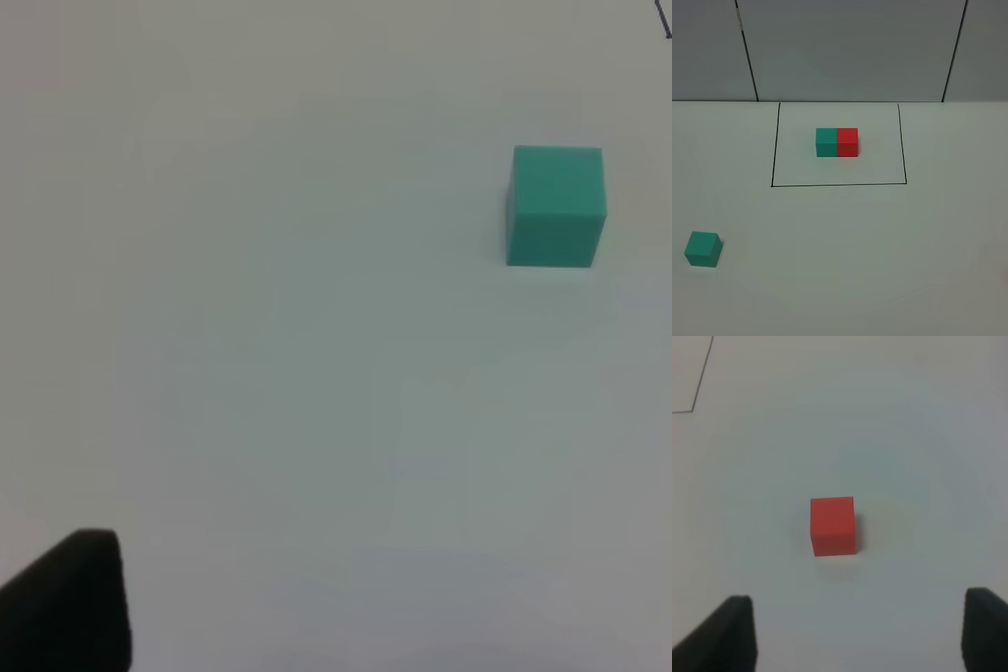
The distance from the fingertips to the teal cube seen at (557, 205) is two hundred sixty-nine millimetres.
